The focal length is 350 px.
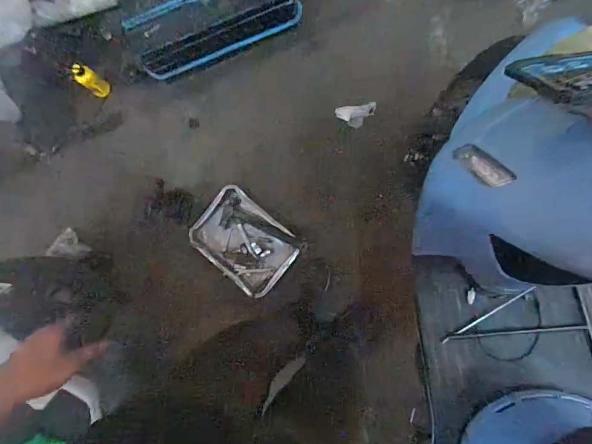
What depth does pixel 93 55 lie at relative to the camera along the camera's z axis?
4.064ft

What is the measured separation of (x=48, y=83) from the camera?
124.1 cm

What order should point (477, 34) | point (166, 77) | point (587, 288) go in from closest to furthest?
point (587, 288)
point (477, 34)
point (166, 77)

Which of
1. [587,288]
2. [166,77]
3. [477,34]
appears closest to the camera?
[587,288]

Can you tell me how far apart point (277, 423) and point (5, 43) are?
4.853 feet

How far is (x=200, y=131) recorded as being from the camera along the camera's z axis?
1248 mm

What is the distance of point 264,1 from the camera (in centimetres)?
104.5

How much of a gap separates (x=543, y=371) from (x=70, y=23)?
1.73m

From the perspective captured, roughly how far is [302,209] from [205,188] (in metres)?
0.35

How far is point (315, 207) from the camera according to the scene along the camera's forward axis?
1197mm

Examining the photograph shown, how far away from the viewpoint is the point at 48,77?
1232 mm

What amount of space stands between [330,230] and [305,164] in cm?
24.7

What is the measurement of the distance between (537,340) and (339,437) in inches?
22.38

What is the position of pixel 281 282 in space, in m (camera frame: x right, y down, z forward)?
(-0.050, 0.205, 1.170)

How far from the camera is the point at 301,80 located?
120.0cm

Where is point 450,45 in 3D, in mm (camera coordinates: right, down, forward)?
(492, -563, 1106)

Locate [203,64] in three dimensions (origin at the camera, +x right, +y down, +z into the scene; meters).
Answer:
(-0.313, -0.534, 1.178)

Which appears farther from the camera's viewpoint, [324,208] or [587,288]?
[324,208]

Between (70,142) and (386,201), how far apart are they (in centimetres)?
119.5

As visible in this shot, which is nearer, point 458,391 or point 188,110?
point 458,391

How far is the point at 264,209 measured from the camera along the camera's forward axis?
123.7 centimetres

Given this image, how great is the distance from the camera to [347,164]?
114.9 cm

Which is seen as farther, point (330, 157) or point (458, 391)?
point (330, 157)
